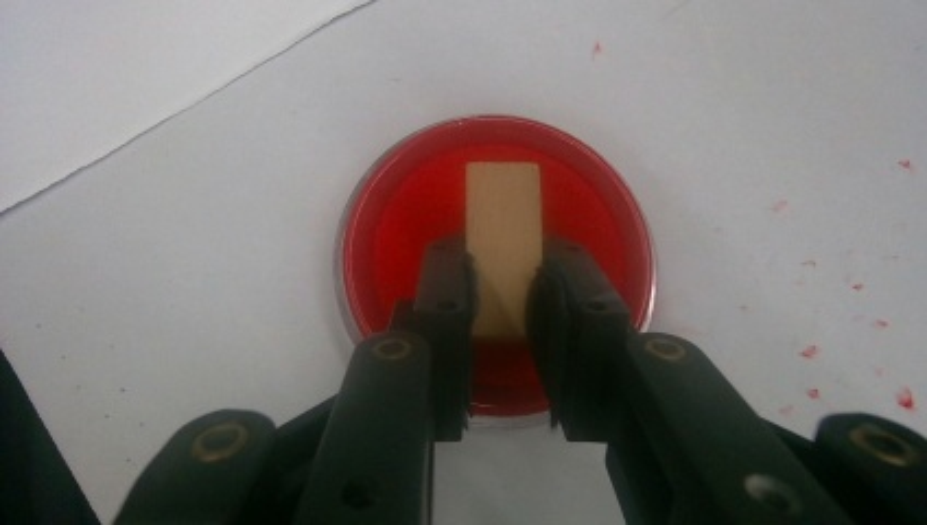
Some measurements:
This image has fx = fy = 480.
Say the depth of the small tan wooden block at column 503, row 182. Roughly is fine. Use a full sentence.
The small tan wooden block at column 503, row 182 is at a depth of 95 millimeters.
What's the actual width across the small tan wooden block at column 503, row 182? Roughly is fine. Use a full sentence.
For the small tan wooden block at column 503, row 182, the width is 14 millimeters.
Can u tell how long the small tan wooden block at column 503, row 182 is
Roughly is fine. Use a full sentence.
Measured end to end, the small tan wooden block at column 503, row 182 is approximately 34 millimeters.
